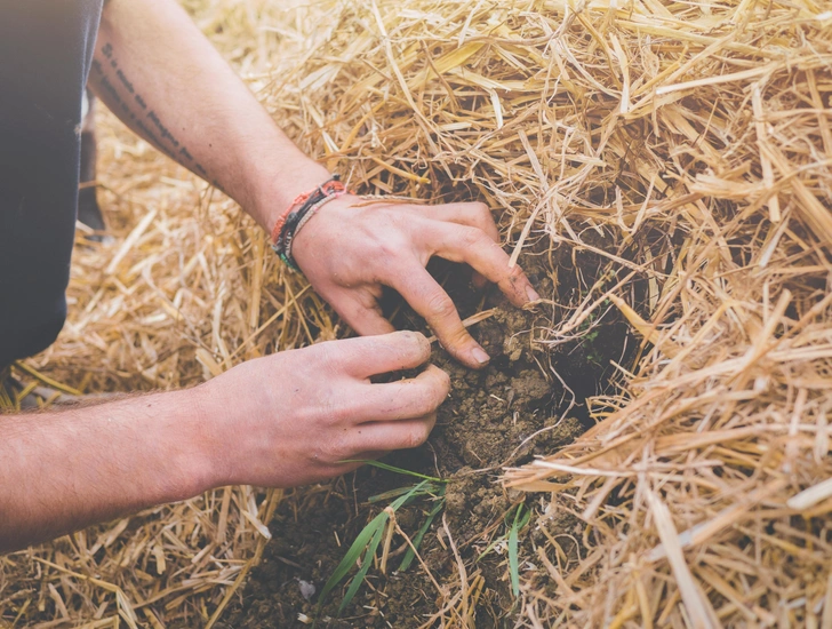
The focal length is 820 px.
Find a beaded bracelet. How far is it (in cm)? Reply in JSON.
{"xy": [302, 216], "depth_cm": 53.8}
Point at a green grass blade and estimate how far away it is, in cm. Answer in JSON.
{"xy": [364, 543], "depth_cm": 47.3}
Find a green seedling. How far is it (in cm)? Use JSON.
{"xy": [377, 531], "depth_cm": 47.8}
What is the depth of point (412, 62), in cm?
54.8
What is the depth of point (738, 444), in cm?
37.9
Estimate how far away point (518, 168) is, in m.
0.503
